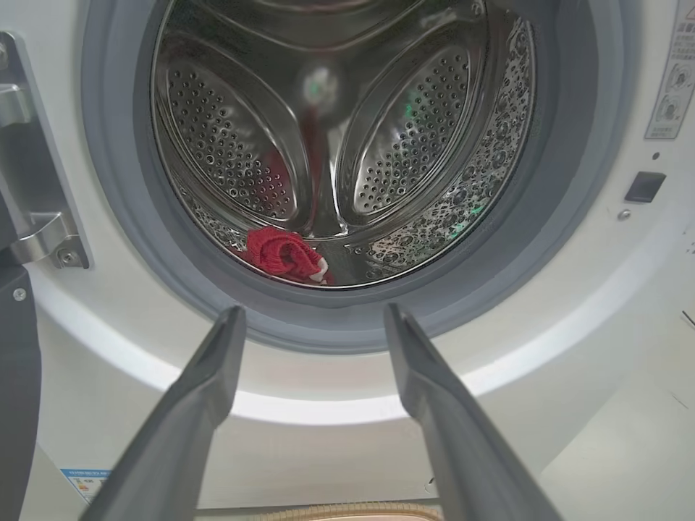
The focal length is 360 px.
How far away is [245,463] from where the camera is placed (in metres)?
0.355

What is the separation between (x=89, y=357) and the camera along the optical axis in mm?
240

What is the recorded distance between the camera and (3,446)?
15.9cm

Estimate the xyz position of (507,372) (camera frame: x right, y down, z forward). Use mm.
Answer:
(141, 99, 329)

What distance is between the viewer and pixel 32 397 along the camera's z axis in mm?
181

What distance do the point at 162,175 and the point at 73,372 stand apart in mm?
168

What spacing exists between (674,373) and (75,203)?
106.3 centimetres

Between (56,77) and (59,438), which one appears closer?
(56,77)

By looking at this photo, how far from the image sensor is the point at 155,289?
240 millimetres

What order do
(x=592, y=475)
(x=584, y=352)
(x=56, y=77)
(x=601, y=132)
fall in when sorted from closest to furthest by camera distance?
(x=56, y=77) → (x=601, y=132) → (x=584, y=352) → (x=592, y=475)

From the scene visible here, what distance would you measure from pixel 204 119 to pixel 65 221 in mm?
335

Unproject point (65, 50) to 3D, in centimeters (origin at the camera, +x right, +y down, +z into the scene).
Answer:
(-13.5, -10.2, 15.1)

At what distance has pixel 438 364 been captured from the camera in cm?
8.0

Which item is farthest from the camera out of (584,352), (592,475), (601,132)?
(592,475)

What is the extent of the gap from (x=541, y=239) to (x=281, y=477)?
347 millimetres

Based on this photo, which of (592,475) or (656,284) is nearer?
(656,284)

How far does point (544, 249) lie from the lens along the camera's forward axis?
0.877 feet

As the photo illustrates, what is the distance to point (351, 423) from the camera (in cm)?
33.4

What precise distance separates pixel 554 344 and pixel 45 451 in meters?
0.473

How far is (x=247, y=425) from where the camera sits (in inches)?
12.42

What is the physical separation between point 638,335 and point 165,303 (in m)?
0.388

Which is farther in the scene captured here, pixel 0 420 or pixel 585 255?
pixel 585 255

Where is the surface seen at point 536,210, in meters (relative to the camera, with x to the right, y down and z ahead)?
(0.134, -0.036, 0.264)
